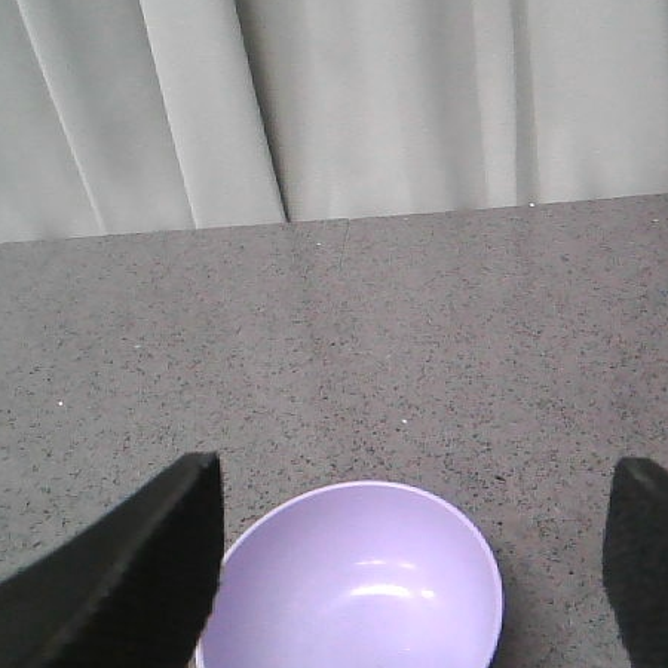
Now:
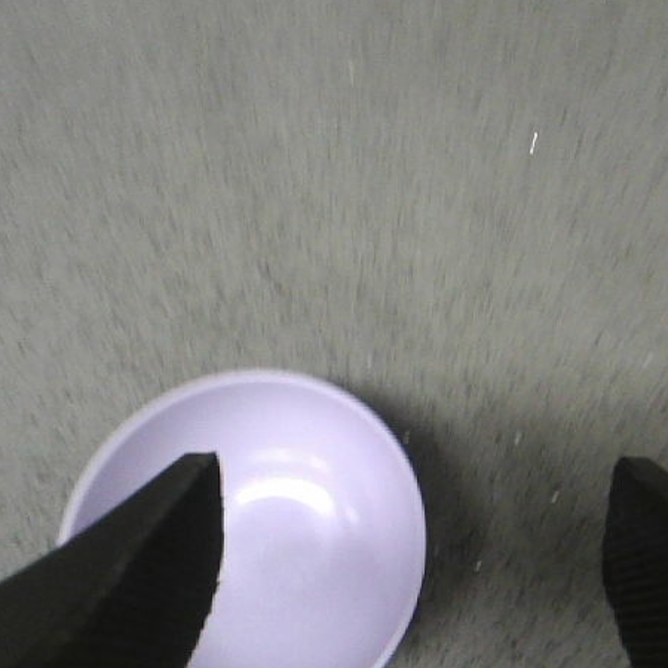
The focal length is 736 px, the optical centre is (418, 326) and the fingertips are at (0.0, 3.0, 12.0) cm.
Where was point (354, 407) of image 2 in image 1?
[441, 500]
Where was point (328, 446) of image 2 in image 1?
[419, 547]
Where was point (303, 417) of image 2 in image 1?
[399, 519]
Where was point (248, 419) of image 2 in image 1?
[354, 521]
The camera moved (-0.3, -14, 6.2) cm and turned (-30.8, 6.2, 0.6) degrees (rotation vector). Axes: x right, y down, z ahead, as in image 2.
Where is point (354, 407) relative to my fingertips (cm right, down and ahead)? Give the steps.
Match in image 1: (441, 500)
Lens distortion: small
With the camera's turn undone = (441, 500) rotated by (30.8, -6.2, -0.6) degrees = (359, 94)
Shift in y = 94 - 407 = -313 px
Pixels from centre = 94 - 326 = -232 px
Depth = (focal length * move down - pixels from centre * move ahead) / shift = (736 * (-14) - (-232) * 6.2) / (-313) = (-10304 - (-1438.4)) / (-313) = -8865.6 / (-313) = 28.3 cm
Right of the camera = (x - centre x) * depth / focal length = (354 - 418) * 28.3 / 736 = -2.5 cm
Down from the camera = (y - centre y) * depth / focal length = (407 - 326) * 28.3 / 736 = 3.1 cm
Offset = (right, down, depth) - fingertips = (-2.5, 3.1, 28.3) - (0.0, 3.0, 12.0) = (-2.5, 0.1, 16.3) cm
Between the fingers? no
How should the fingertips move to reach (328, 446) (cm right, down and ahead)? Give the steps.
Match in image 1: (419, 547)
Lens distortion: small
With the camera's turn undone = (419, 547) rotated by (30.8, -6.2, -0.6) degrees = (338, 141)
Shift in y = 141 - 446 = -305 px
Pixels from centre = 141 - 326 = -185 px
Depth = (focal length * move down - pixels from centre * move ahead) / shift = (736 * (-14) - (-185) * 6.2) / (-305) = (-10304 - (-1147)) / (-305) = -9157 / (-305) = 30.0 cm
Right of the camera = (x - centre x) * depth / focal length = (328 - 418) * 30.0 / 736 = -3.7 cm
Down from the camera = (y - centre y) * depth / focal length = (446 - 326) * 30.0 / 736 = 4.9 cm
Offset = (right, down, depth) - fingertips = (-3.7, 4.9, 30.0) - (0.0, 3.0, 12.0) = (-3.7, 1.9, 18.0) cm
Between the fingers? no
